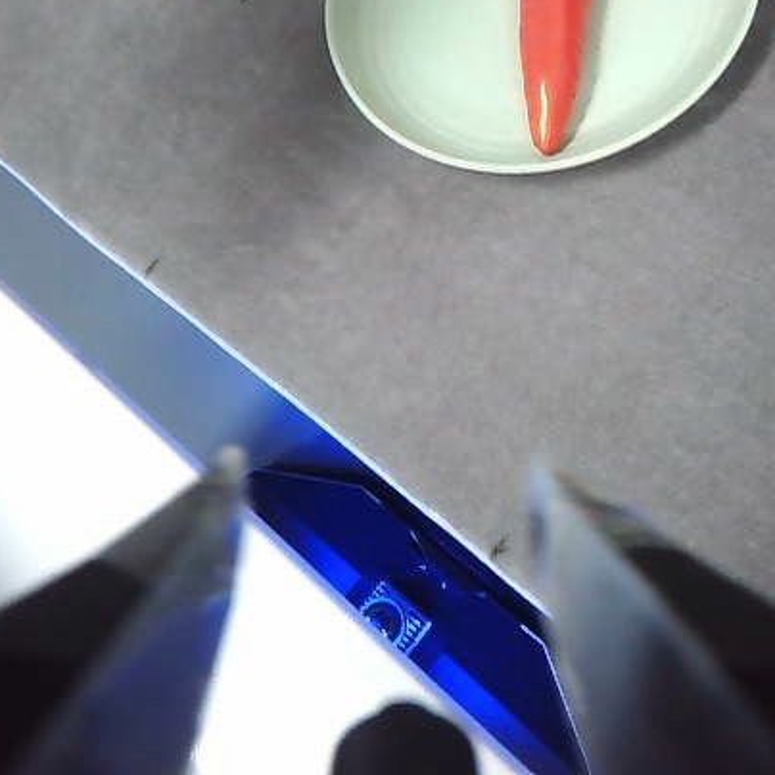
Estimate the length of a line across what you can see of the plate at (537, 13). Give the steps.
Real size ≈ 19.3 cm
Edges: (325, 13), (752, 13)
Size in pixels = 752 - 325 = 427 px
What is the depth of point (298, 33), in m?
0.452
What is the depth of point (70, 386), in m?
0.416
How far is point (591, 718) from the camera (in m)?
0.104
